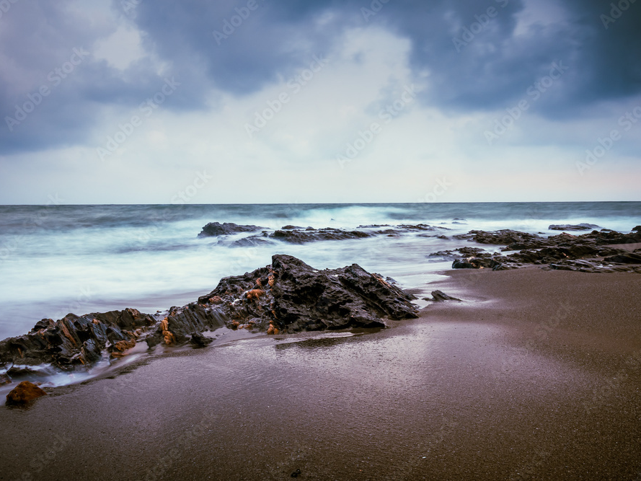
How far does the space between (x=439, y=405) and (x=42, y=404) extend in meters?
2.74

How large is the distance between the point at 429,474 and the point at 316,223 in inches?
1268

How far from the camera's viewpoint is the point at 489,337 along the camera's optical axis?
3.49 metres

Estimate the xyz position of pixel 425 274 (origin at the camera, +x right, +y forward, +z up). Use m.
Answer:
(2.43, 8.11, -0.78)

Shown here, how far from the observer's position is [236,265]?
36.1ft

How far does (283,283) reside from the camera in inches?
202

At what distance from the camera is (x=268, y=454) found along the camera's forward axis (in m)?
1.86

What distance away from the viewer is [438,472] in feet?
5.51

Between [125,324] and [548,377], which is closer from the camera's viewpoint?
[548,377]

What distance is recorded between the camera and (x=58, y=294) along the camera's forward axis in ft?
24.1

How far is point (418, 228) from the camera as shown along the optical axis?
76.0 ft

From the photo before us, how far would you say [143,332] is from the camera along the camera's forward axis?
435 centimetres

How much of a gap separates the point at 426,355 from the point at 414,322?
1102 mm

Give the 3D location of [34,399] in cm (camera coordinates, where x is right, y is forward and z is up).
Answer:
(-205, 260, -115)

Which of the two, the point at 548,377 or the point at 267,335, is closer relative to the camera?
the point at 548,377

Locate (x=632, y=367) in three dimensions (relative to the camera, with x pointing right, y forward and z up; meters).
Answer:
(2.37, 2.64, -0.96)

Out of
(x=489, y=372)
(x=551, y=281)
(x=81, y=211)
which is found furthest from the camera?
(x=81, y=211)

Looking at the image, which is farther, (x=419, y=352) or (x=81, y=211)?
(x=81, y=211)

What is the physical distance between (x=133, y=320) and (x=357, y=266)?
10.5 feet

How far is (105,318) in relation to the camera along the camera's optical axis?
4437 millimetres

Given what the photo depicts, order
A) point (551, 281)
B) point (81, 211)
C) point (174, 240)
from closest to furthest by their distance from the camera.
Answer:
point (551, 281)
point (174, 240)
point (81, 211)

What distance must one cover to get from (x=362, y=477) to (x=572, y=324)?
3.26 metres

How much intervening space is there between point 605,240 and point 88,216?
35571 mm
